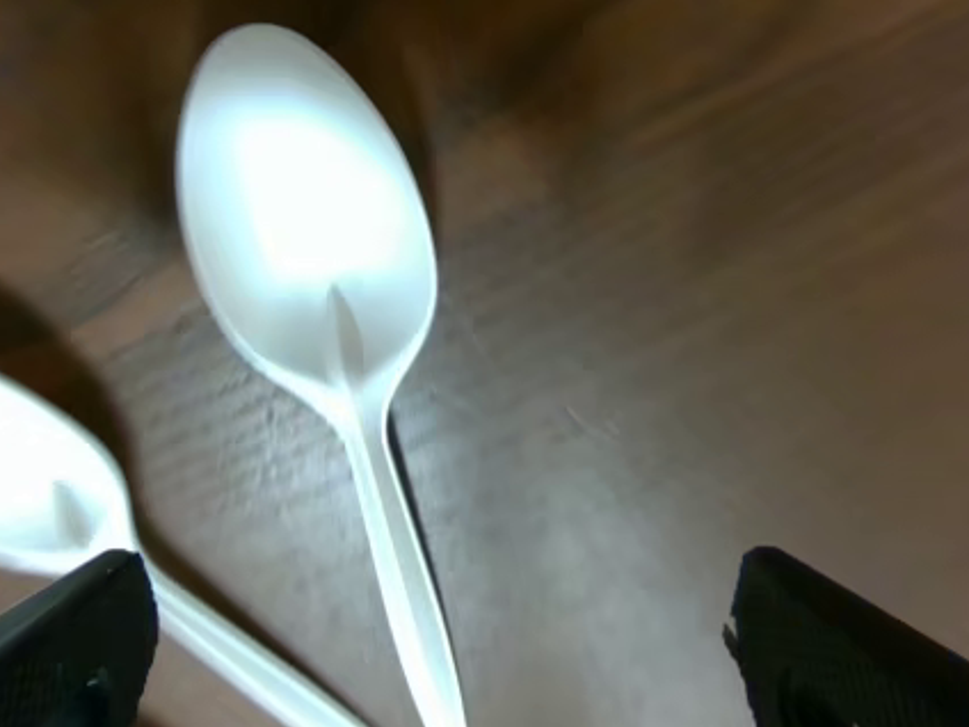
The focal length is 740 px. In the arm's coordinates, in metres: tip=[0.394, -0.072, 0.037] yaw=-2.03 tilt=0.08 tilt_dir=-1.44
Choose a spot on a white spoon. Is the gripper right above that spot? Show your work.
White spoon: pixel (307, 236)
Spot straight below the gripper: (414, 425)
Error right in the image ~ -0.018 m
Error up in the image ~ 0.038 m
Image right, in the arm's axes = (cos(yaw), sin(yaw)) = (cos(-2.03), sin(-2.03)) = (-0.443, -0.896)
Image up, in the arm's axes = (-sin(yaw), cos(yaw)) = (0.896, -0.443)
Move = error right * image right + error up * image up = -0.018 * (-0.443, -0.896) + 0.038 * (0.896, -0.443) = (0.042, -0.001) m
New position = tip + move = (0.394, -0.072) + (0.042, -0.001) = (0.436, -0.073) m
Length of the move = sqrt(0.042**2 + (-0.001)**2) = 0.042 m
Lined up (within 0.02 m)? 0.042 >= 0.02, so no
